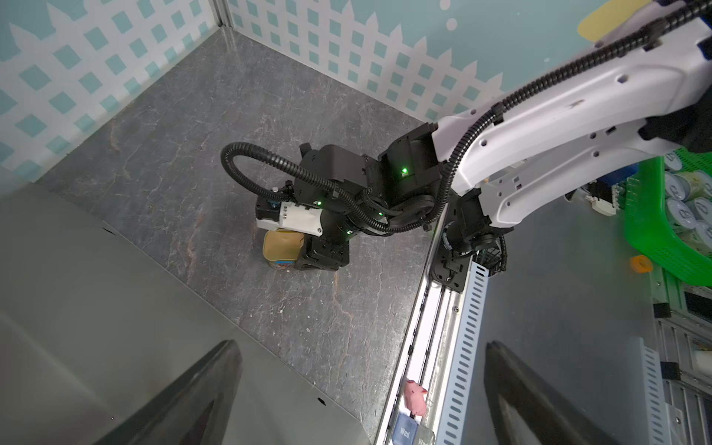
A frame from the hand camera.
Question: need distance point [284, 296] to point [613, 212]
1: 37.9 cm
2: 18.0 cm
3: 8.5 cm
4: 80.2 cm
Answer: 4: 80.2 cm

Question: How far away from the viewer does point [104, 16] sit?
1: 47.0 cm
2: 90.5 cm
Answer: 1: 47.0 cm

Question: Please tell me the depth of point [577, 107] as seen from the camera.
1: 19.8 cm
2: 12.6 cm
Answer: 1: 19.8 cm

